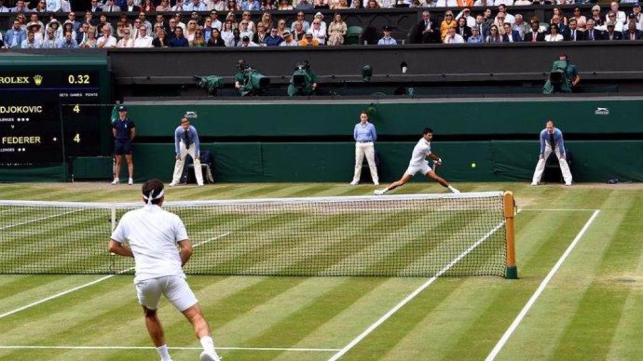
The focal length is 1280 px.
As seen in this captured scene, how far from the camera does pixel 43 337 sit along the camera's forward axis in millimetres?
15836

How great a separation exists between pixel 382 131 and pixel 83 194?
8.47 m

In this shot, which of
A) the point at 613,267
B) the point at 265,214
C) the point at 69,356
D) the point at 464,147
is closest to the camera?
the point at 69,356

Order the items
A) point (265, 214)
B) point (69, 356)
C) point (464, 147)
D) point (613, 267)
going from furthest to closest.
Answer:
1. point (464, 147)
2. point (265, 214)
3. point (613, 267)
4. point (69, 356)

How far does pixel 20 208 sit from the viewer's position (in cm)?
3041

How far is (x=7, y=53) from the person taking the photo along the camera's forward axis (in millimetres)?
37344

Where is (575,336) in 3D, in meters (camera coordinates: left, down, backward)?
(-3.01, 1.85, -15.21)

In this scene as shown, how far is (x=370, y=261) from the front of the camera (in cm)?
2155

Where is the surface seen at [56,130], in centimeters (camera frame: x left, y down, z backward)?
(752, -142, -3644)

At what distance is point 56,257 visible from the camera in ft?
74.6

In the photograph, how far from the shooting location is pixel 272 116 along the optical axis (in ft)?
120

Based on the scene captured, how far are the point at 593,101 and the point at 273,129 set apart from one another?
8983mm

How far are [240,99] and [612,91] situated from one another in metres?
10.5

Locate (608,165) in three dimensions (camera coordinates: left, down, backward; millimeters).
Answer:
(-7809, -419, -35000)

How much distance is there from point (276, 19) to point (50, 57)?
705 centimetres

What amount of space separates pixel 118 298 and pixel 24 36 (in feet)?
73.0

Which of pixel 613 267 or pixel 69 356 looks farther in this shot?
pixel 613 267

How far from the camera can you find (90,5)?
138 feet

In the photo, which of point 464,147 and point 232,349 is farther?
point 464,147

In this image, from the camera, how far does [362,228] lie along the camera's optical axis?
84.5 ft

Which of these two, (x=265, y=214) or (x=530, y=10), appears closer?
(x=265, y=214)

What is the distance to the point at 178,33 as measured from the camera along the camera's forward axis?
126 ft

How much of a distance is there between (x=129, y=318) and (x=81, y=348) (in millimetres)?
1926
